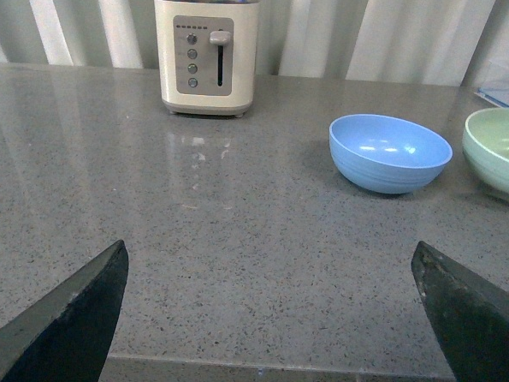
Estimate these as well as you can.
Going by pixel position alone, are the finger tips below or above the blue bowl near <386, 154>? below
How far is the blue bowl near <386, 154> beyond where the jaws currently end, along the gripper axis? about 12.6in
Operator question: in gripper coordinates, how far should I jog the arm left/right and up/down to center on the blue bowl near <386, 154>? right by 7.4in and down by 4.7in
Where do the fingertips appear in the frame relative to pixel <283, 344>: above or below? above
